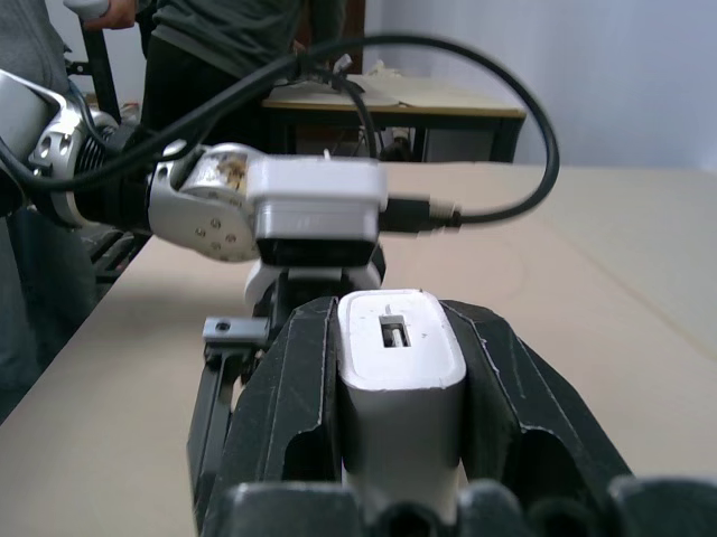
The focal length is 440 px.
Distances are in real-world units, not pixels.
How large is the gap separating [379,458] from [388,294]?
0.03 meters

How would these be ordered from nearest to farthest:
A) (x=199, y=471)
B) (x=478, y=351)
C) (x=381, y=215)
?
(x=478, y=351), (x=199, y=471), (x=381, y=215)

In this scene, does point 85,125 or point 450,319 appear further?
point 85,125

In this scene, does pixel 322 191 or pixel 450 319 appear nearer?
pixel 450 319

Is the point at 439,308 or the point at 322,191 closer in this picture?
the point at 439,308

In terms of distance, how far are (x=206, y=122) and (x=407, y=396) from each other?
0.13 m

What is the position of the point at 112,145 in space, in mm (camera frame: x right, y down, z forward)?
(-126, -64, 231)

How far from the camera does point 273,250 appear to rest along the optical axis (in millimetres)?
144

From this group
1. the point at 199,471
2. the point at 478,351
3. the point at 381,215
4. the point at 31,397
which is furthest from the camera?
the point at 31,397

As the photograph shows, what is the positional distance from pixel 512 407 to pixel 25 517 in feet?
0.62

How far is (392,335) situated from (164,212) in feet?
0.66

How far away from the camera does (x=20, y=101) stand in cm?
22.8

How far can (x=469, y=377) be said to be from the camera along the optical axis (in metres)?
0.07

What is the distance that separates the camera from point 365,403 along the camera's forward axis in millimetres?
69

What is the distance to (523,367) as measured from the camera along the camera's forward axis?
6.7 cm

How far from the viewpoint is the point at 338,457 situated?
2.66 inches

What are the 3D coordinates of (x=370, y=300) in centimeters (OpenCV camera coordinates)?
(0.4, 0.7, 8.9)

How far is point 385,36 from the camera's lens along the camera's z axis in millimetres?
182

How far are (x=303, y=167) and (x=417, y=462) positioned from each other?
3.71 inches

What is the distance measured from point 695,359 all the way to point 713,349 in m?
0.02

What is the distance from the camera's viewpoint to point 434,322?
8.2 centimetres

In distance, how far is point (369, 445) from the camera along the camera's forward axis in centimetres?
7.3

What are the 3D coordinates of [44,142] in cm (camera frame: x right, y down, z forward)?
(-16.5, -6.7, 23.3)
